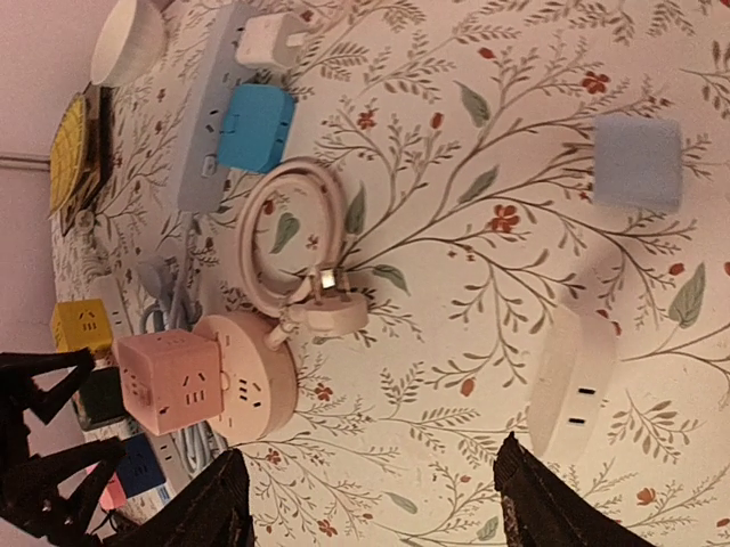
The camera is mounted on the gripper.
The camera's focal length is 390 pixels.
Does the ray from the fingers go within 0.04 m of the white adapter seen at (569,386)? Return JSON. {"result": false}
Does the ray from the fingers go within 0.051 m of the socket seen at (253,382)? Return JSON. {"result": false}
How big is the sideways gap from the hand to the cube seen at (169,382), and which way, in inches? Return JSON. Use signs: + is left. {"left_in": 5.2}
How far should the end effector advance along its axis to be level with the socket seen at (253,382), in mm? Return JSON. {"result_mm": 134}
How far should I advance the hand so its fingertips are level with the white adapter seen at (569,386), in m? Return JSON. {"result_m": 0.035}
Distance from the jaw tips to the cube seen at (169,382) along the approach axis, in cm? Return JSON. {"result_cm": 11.5}
